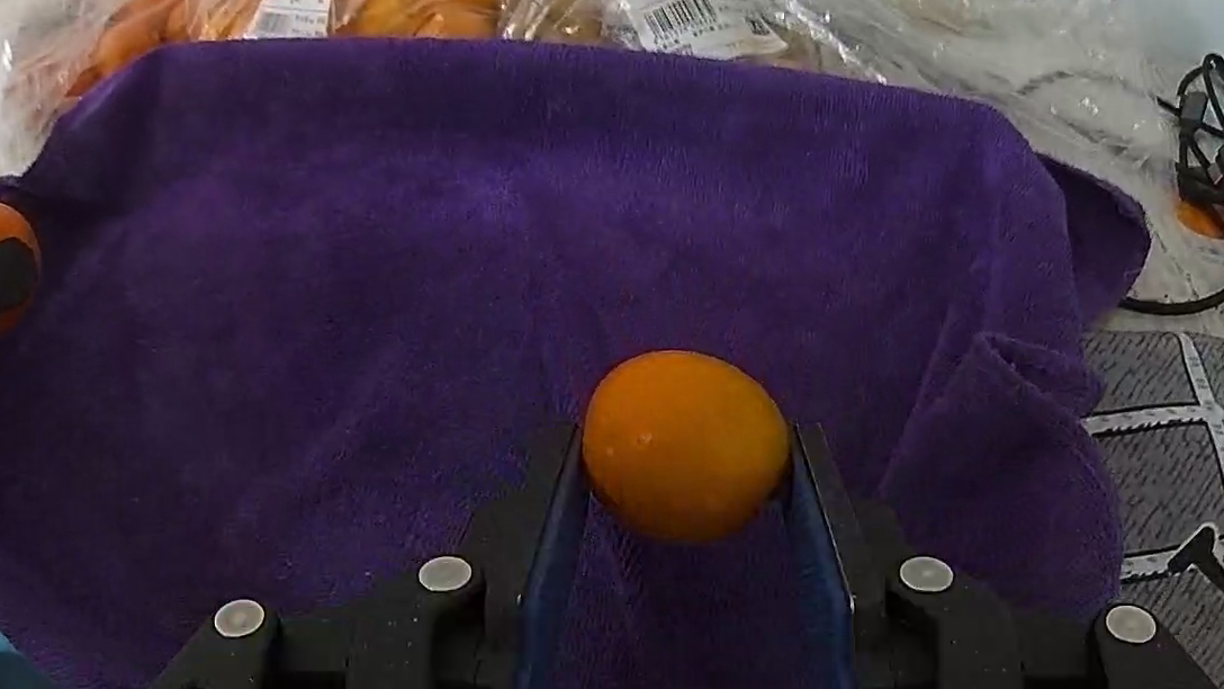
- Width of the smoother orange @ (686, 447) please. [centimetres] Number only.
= 3
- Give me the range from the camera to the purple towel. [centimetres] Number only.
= 18
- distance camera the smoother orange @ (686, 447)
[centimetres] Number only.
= 10
